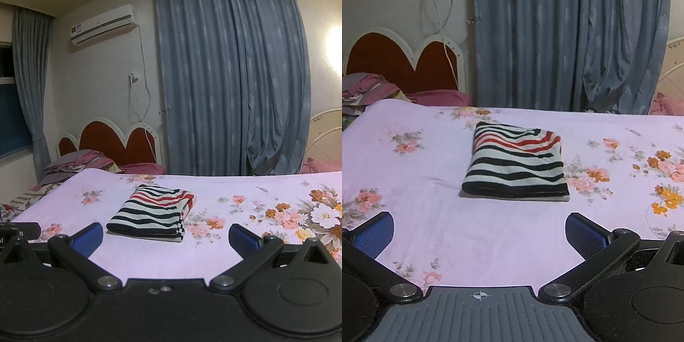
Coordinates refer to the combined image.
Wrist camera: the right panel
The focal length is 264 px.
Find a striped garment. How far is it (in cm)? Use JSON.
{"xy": [516, 159], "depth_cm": 57.6}
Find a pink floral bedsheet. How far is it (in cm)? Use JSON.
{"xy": [428, 217], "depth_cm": 45.9}
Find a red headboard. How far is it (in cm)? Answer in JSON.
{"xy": [396, 59], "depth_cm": 185.4}
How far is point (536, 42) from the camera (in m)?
1.68
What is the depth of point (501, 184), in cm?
51.2
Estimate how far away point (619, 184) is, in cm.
52.1
